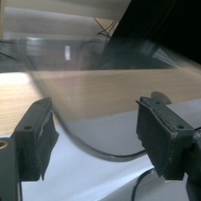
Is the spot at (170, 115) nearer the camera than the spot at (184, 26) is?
Yes.
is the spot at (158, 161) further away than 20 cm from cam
No.
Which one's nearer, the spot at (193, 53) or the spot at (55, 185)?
The spot at (55, 185).
